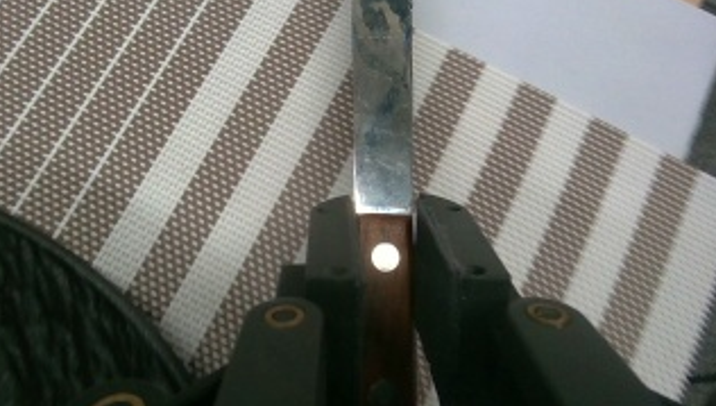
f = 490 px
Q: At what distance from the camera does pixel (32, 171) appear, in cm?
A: Approx. 12.4 centimeters.
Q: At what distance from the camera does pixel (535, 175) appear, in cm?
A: Approx. 13.7 centimeters.
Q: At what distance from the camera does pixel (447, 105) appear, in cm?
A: Approx. 13.9 centimeters.
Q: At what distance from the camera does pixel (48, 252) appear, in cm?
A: Approx. 9.8 centimeters.
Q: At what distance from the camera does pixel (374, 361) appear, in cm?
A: Approx. 8.8 centimeters.
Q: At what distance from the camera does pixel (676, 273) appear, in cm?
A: Approx. 13.5 centimeters.
